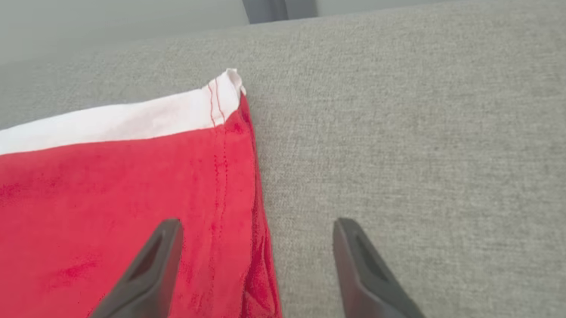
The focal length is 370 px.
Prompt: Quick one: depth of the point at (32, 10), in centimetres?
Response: About 64.1 cm.

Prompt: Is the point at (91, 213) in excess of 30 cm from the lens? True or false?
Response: False

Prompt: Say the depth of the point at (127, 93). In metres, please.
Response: 0.242 m.

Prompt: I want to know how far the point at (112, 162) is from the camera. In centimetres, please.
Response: 16.7 cm.

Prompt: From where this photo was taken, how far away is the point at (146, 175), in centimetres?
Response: Maybe 15.9 cm.

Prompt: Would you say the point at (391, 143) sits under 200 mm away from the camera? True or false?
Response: True

